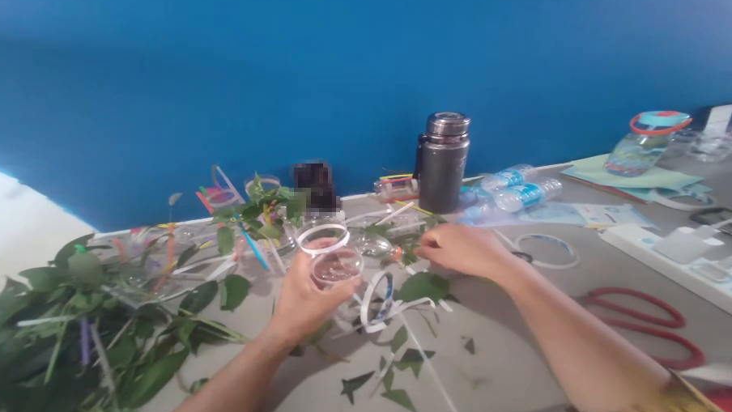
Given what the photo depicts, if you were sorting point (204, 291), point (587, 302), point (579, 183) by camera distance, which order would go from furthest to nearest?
point (579, 183), point (204, 291), point (587, 302)

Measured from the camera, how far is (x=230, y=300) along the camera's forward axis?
40.9 centimetres

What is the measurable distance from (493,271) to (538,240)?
9.69 inches

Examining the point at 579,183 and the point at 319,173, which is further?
the point at 579,183

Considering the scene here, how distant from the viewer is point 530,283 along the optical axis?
0.925 ft

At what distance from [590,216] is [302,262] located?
56.5 centimetres

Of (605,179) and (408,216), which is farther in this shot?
(605,179)

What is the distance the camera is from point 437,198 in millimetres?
536

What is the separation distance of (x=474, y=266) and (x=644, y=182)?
61.4cm

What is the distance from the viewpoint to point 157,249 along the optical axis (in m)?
0.53

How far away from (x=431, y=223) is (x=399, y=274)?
16.4 centimetres

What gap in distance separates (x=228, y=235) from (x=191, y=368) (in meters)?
0.22

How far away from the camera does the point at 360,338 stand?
13.87 inches

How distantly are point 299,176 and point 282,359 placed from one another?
394 mm

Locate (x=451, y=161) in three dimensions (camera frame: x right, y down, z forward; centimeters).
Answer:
(15.4, -10.9, 46.0)

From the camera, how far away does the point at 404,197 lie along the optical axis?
2.043 feet

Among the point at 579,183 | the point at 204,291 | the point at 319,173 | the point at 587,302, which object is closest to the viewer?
the point at 587,302

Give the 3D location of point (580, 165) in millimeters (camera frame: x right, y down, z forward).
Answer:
(572, -148, 692)

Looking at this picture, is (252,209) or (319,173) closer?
(252,209)

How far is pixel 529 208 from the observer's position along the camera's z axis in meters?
0.57

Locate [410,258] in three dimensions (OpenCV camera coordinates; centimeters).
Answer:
(7.5, 11.7, 44.9)

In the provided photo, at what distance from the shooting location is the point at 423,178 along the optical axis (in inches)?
20.33

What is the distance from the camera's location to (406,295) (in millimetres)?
393
